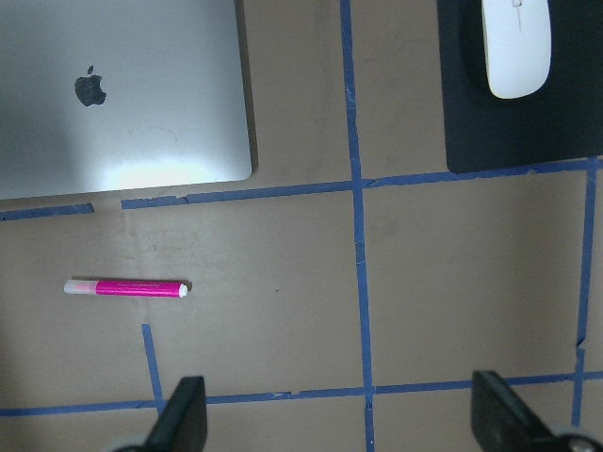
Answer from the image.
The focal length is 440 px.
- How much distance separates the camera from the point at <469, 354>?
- 19.5 inches
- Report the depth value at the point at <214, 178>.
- 17.7 inches
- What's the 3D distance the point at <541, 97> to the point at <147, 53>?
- 15.3 inches
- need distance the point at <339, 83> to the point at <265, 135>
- 3.6 inches
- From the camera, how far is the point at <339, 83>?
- 17.1 inches
